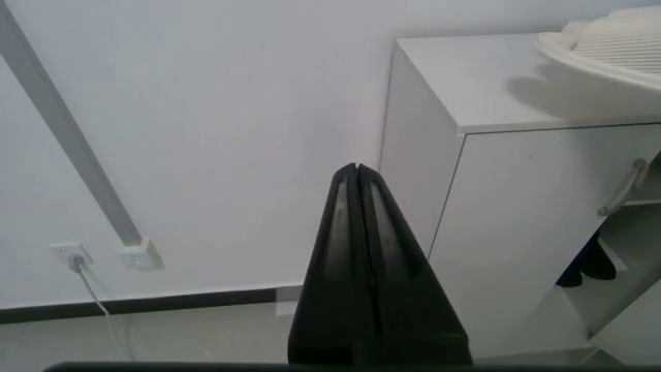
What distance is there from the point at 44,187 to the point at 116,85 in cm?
23.1

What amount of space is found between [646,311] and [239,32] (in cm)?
75.0

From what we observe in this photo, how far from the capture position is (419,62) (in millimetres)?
379

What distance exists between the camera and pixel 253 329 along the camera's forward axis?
75.9cm

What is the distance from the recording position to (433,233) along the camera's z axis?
371 millimetres

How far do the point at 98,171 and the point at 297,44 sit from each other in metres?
0.366

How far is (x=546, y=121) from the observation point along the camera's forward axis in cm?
29.0

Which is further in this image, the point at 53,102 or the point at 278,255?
the point at 278,255

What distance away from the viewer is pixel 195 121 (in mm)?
496

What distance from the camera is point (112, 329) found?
29.06 inches

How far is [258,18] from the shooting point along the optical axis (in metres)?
0.425

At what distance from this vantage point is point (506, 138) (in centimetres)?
29.7

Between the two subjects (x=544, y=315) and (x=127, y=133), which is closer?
(x=127, y=133)

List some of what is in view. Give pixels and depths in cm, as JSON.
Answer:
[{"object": "handle", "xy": [628, 188], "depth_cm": 35.0}]

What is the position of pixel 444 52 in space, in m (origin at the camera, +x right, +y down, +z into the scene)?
(0.140, -0.166, 0.406)

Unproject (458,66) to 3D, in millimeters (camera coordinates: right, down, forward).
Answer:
(143, -135, 370)

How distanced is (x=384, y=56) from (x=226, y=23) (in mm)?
214

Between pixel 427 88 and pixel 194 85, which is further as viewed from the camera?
pixel 194 85
